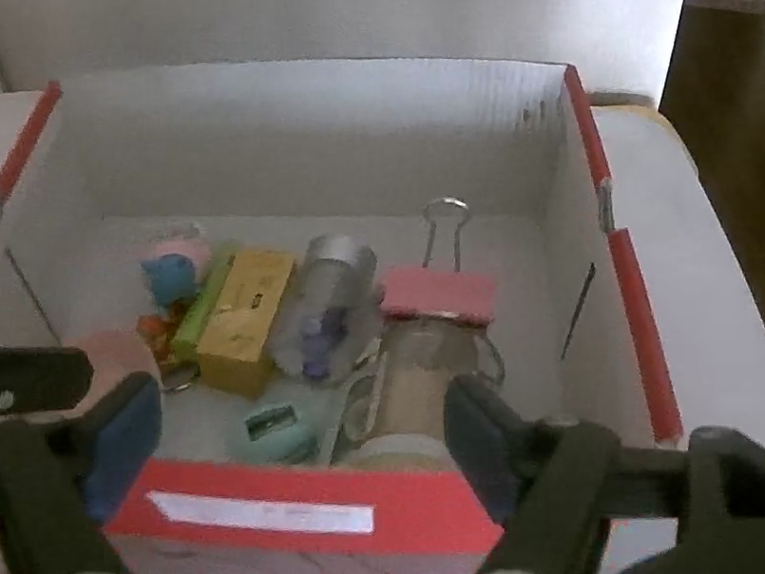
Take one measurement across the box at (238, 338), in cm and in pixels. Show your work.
Actual span ≈ 7.6 cm
Edges: (227, 392), (258, 249)
Span in pixels = √((258 - 227)² + (392 - 249)²) = 146 px
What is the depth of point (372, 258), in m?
0.363
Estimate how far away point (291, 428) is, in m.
0.312
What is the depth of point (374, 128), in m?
0.380
